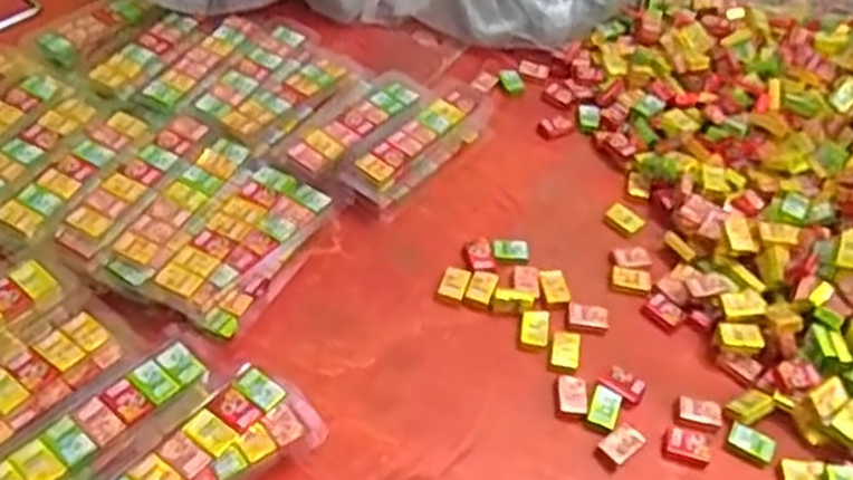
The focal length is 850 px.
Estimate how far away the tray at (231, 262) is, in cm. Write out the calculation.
Edges: (296, 178), (187, 316)
Physical size ~ 11.3 cm
Apparent size = sqrt((296 - 187)**2 + (316 - 178)**2) = 176 px
Depth = focal length * physical size / apparent size = 850 * 11.3 / 176 = 54.6 cm
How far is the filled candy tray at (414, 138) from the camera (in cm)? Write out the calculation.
Edges: (354, 193), (480, 93)
Physical size ~ 12.0 cm
Apparent size = sqrt((480 - 354)**2 + (193 - 93)**2) = 161 px
Depth = focal length * physical size / apparent size = 850 * 12.0 / 161 = 63.4 cm
